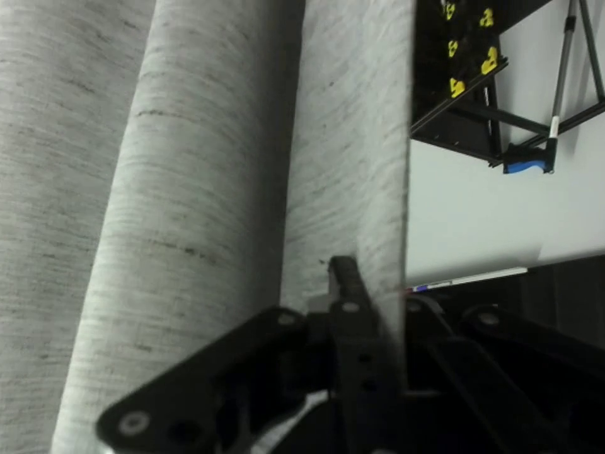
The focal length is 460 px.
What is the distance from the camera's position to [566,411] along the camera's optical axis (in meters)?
0.109

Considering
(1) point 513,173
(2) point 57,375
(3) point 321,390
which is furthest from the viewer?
(1) point 513,173

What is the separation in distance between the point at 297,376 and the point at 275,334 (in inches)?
0.70

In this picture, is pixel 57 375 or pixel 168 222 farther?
pixel 57 375

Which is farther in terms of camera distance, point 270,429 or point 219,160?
point 219,160

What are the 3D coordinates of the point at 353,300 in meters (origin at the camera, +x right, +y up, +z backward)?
(0.014, -0.021, -0.133)

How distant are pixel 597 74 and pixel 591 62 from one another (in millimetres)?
49

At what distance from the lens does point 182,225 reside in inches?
7.37

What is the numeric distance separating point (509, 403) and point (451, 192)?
145.2 cm

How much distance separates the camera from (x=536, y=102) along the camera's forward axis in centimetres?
129.5

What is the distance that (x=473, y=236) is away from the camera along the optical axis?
1.380 metres

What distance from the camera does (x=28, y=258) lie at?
236 mm

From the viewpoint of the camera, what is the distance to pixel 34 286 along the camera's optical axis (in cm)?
23.5

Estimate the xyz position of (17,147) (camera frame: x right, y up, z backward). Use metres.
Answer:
(-0.157, 0.044, -0.245)

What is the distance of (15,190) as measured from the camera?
0.239 meters

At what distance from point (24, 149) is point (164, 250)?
130 millimetres

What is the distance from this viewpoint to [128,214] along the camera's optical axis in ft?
0.603

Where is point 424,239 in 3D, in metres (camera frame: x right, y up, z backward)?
(0.389, -0.040, -1.521)

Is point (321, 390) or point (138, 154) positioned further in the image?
point (138, 154)

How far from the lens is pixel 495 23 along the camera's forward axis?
3.537 feet

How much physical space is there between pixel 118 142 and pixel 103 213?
4.9 centimetres

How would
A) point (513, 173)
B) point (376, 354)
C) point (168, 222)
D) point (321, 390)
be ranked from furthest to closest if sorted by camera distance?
point (513, 173), point (168, 222), point (321, 390), point (376, 354)

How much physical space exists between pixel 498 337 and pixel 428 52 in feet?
4.125
